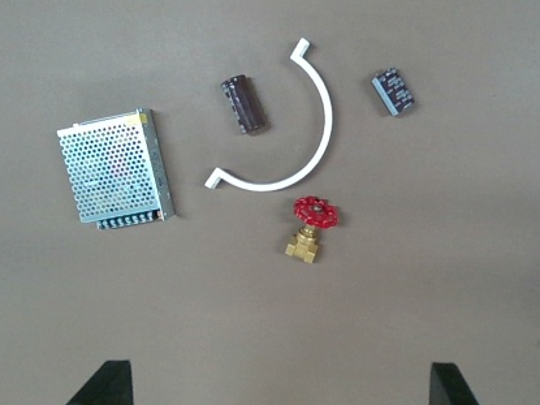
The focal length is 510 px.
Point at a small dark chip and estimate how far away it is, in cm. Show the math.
Pixel: (391, 86)
Edge pixels: (382, 73), (404, 110)
Span in pixels = √((404 - 382)² + (110 - 73)²) = 43 px
Physical span ≈ 4.6 cm
Distance = focal length × physical span / span in pixels = 510 × 4.6 / 43 = 54.6 cm
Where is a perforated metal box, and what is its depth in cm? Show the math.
Pixel: (109, 154)
Edge pixels: (103, 118), (129, 225)
Span in pixels = √((129 - 103)² + (225 - 118)²) = 110 px
Physical span ≈ 12.3 cm
Distance = focal length × physical span / span in pixels = 510 × 12.3 / 110 = 57.0 cm
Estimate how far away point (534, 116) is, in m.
0.563
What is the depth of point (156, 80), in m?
0.584
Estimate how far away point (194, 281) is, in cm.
62.2
